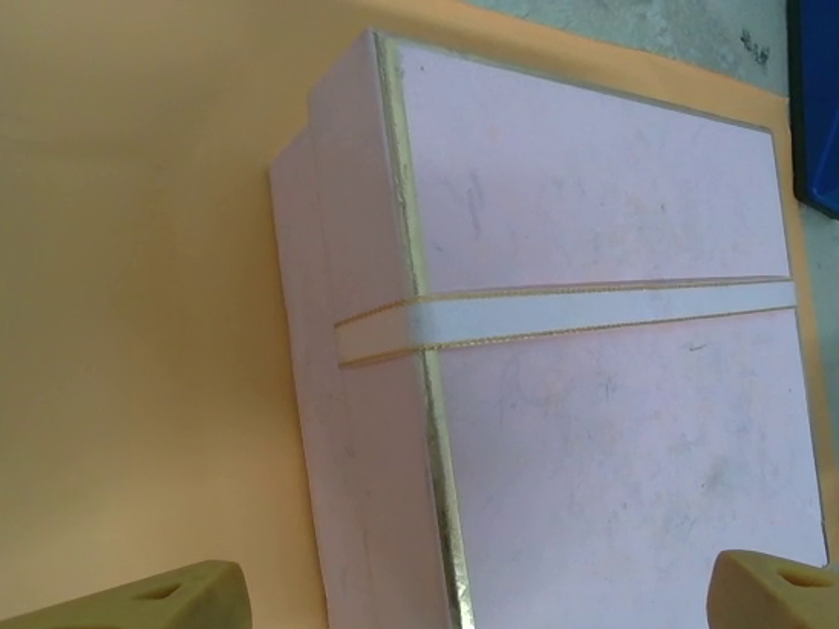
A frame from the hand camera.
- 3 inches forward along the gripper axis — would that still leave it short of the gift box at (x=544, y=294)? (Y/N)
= N
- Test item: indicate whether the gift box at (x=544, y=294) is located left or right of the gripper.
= right
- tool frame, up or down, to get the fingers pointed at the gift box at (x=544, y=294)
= up
